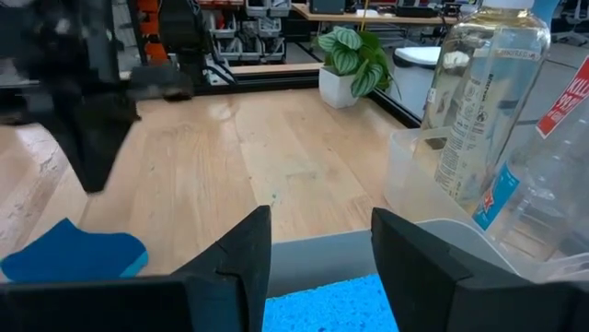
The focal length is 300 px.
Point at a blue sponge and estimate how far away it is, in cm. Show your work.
Pixel: (72, 254)
Edges: (20, 251), (145, 248)
Size in the image = sqrt((145 - 20)^2 + (251 - 248)^2) = 125 px
True size: about 11.1 cm
Depth = focal length * true size / size in the image = 300 * 11.1 / 125 = 26.6 cm
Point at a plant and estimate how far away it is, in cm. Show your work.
Pixel: (356, 55)
Edges: (343, 28), (367, 92)
Size in the image = sqrt((367 - 343)^2 + (92 - 28)^2) = 68 px
True size: about 12.1 cm
Depth = focal length * true size / size in the image = 300 * 12.1 / 68 = 53.4 cm
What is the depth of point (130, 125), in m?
0.280
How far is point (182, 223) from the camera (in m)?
0.329
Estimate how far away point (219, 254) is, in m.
0.069
